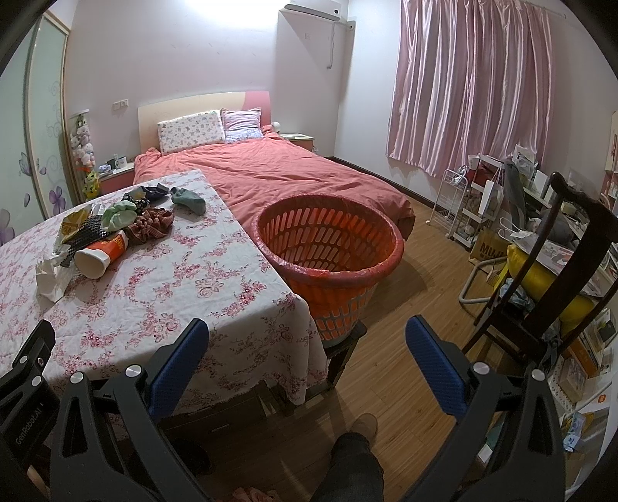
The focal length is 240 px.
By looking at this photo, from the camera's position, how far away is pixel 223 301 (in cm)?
24.6

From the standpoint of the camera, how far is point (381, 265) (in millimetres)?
327

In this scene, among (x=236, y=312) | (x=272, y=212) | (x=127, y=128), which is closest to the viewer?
(x=236, y=312)

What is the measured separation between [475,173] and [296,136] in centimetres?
197.8

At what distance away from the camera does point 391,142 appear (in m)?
2.43

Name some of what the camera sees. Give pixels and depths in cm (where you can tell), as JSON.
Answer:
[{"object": "dark wooden chair", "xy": [548, 270]}, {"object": "red cover", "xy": [293, 178], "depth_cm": 130.4}, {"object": "orange basket", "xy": [328, 254], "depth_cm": 57.4}]

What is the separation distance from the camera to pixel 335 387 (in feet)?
2.66

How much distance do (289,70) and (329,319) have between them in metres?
2.95

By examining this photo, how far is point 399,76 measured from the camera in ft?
6.39

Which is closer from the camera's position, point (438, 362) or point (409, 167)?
point (438, 362)

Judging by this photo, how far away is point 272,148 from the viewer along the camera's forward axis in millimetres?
1911

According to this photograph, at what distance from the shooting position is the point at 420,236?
1.76 m

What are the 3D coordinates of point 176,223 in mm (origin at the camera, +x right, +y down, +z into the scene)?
(-234, -49, 370)

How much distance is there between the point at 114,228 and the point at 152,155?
1.98 m

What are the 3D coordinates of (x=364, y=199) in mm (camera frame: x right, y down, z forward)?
(261, -250, 1113)

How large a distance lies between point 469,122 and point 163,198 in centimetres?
231.3

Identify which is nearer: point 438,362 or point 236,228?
point 438,362

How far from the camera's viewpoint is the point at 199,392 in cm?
23.2
